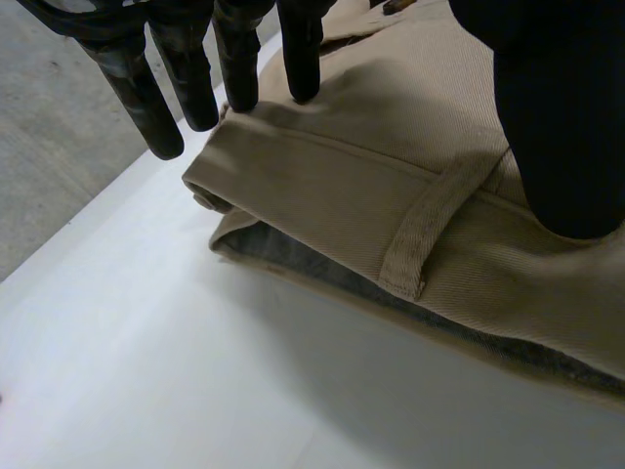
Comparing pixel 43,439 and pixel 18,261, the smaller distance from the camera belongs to pixel 43,439.
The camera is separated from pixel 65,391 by 19.9 cm.
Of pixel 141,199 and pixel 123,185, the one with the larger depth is pixel 123,185.
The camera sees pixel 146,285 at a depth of 23.4 cm.
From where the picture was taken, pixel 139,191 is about 40.8 cm away.
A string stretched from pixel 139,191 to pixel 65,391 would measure 25.3 cm.
